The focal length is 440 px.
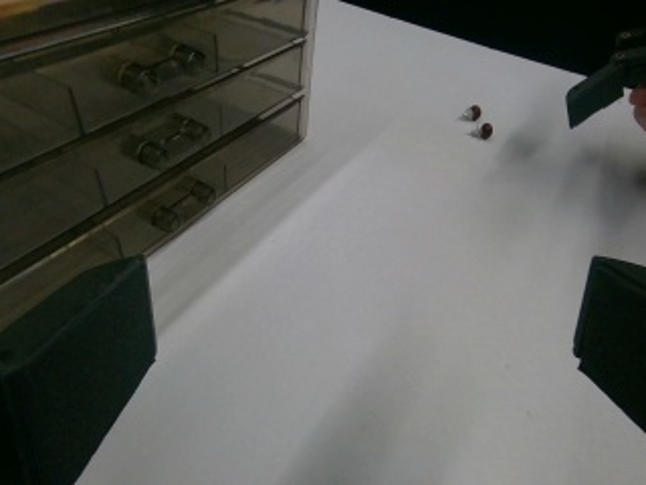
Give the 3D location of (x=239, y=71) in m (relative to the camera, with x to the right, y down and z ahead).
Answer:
(-0.042, -0.085, 0.217)

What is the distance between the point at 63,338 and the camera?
61 mm

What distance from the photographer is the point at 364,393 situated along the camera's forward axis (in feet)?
0.581

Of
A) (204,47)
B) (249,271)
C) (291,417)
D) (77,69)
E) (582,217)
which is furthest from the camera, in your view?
(582,217)

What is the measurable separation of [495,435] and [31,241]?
0.620 feet

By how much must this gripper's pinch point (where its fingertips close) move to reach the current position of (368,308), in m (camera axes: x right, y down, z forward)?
(0.011, 0.025, 0.096)

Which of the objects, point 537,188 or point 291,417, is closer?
point 291,417

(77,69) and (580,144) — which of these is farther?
(580,144)

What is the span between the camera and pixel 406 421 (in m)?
0.171

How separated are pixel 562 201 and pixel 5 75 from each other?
30.1 centimetres

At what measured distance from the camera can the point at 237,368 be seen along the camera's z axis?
0.179 m

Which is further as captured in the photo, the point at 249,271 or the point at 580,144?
the point at 580,144

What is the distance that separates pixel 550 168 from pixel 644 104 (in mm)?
67

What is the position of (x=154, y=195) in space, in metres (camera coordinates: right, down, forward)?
(-0.077, -0.022, 0.200)

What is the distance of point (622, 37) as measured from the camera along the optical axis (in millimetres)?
276

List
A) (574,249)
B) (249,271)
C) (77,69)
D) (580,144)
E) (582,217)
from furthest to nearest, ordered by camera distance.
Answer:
1. (580,144)
2. (582,217)
3. (574,249)
4. (249,271)
5. (77,69)

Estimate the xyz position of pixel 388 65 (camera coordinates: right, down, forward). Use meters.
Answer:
(0.063, -0.170, 0.420)

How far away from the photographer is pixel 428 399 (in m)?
0.178

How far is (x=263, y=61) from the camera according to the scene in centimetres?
23.0

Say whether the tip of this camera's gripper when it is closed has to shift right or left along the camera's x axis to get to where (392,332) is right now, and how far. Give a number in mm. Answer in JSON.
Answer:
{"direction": "right", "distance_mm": 21}

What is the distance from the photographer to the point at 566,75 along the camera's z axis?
45.4cm

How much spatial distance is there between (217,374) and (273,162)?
0.150 m

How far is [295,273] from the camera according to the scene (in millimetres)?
219

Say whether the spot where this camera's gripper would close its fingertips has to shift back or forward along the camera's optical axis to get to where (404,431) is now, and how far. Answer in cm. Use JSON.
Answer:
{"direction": "forward", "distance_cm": 5.5}

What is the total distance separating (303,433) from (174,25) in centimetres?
16.6

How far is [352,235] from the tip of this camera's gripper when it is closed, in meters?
0.131
